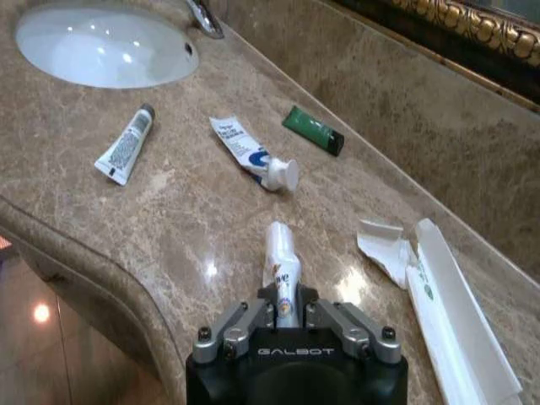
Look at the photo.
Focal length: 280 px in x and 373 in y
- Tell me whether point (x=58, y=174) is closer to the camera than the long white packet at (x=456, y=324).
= No
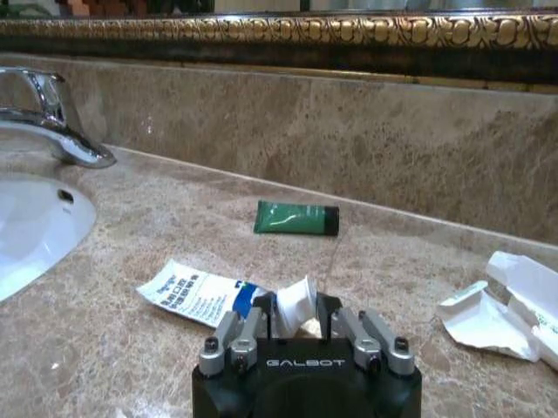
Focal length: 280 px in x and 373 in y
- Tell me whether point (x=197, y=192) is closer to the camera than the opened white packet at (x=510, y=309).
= No
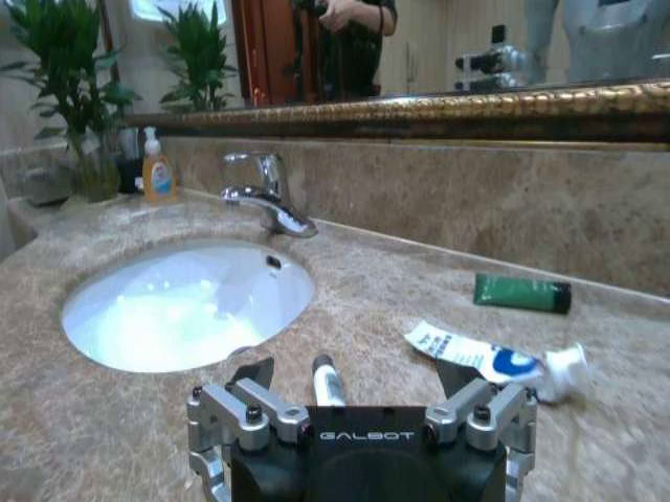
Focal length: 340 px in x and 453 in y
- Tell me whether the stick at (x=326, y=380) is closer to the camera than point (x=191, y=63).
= Yes
